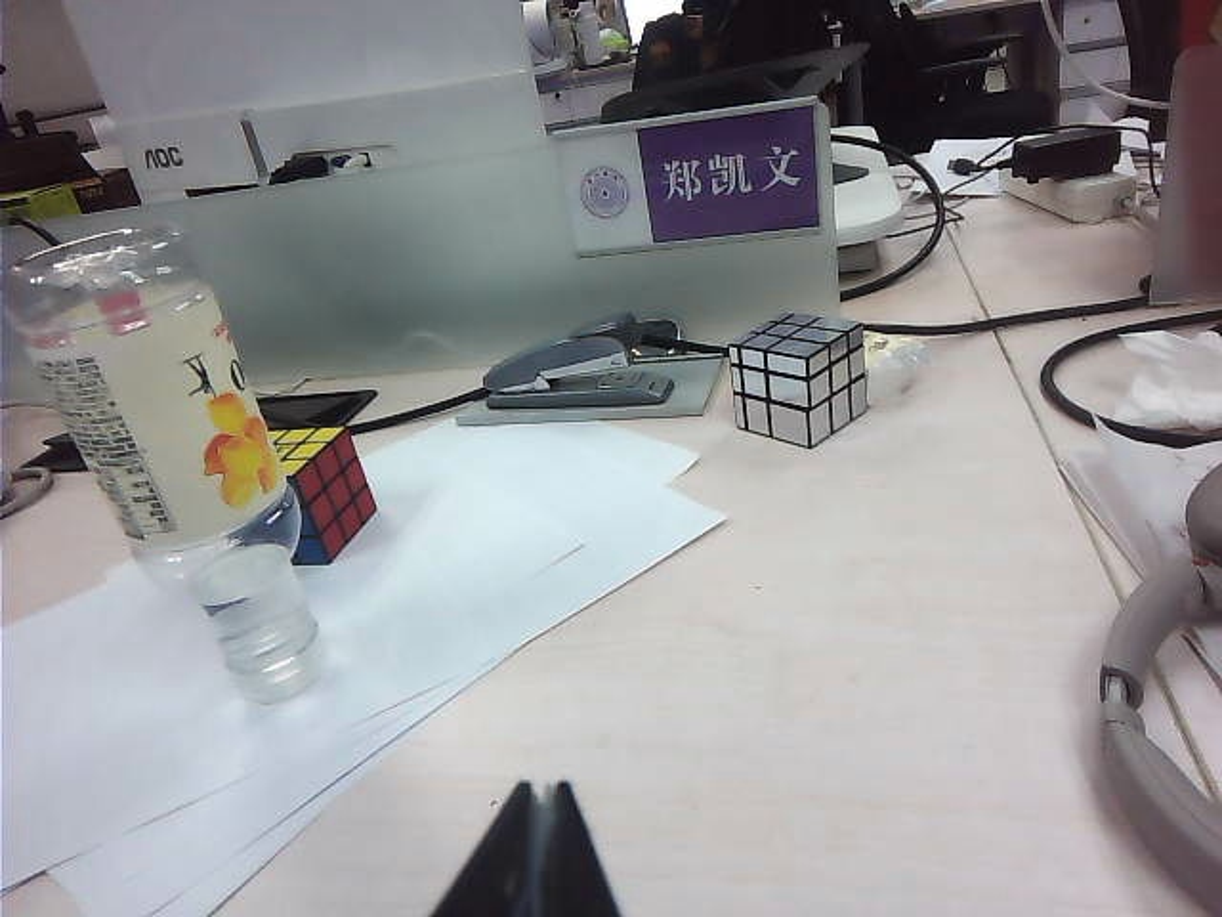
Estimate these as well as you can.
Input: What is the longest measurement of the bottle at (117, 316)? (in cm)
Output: 20 cm.
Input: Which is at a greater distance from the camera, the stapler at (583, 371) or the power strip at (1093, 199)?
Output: The power strip.
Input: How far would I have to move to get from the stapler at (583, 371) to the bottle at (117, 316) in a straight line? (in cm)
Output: 33 cm.
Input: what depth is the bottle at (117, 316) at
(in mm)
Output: 294 mm.
